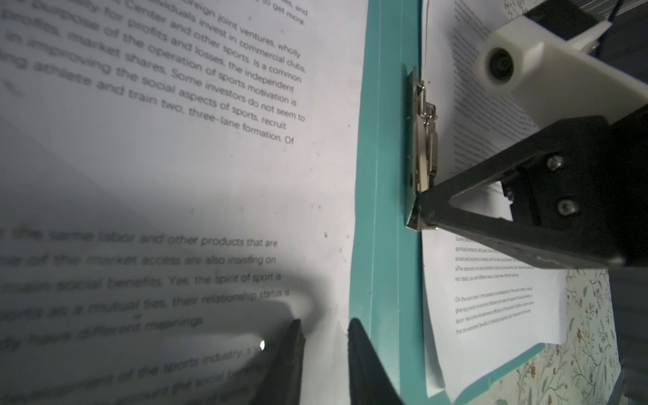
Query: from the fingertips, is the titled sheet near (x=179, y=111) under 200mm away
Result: yes
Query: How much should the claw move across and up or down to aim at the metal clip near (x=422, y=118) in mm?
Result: 63 to the right, then 68 up
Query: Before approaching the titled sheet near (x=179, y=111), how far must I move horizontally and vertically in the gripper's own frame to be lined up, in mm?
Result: 51 to the left, then 79 up
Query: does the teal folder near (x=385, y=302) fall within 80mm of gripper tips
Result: yes
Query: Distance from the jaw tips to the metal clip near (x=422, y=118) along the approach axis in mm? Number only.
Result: 87
